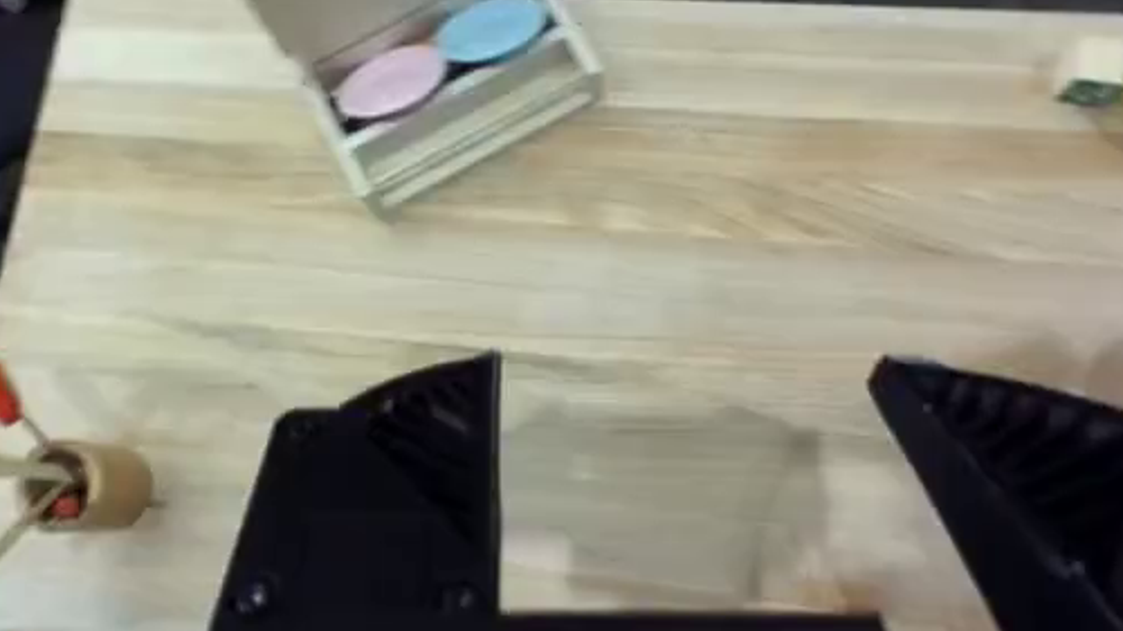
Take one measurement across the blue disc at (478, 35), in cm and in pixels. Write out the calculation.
True size ~ 7.5 cm
Opposite edges: (444, 53), (540, 5)
Size in pixels = sqrt((540 - 444)**2 + (53 - 5)**2) = 107 px
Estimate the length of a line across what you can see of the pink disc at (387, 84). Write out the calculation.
True size ~ 8.0 cm
Opposite edges: (337, 106), (443, 61)
Size in pixels = sqrt((443 - 337)**2 + (106 - 61)**2) = 115 px
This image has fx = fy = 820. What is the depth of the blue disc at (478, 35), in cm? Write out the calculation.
Distance from the camera = focal length * true size / size in pixels = 820 * 7.5 / 107 = 57.5 cm
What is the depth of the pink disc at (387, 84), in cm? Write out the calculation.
Distance from the camera = focal length * true size / size in pixels = 820 * 8.0 / 115 = 57.0 cm
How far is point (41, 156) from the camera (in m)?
0.644
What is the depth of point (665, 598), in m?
0.506
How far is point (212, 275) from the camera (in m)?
0.598
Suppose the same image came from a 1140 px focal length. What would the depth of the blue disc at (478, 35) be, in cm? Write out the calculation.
Distance from the camera = focal length * true size / size in pixels = 1140 * 7.5 / 107 = 79.9 cm
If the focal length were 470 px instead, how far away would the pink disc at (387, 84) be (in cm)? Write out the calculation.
Distance from the camera = focal length * true size / size in pixels = 470 * 8.0 / 115 = 32.7 cm
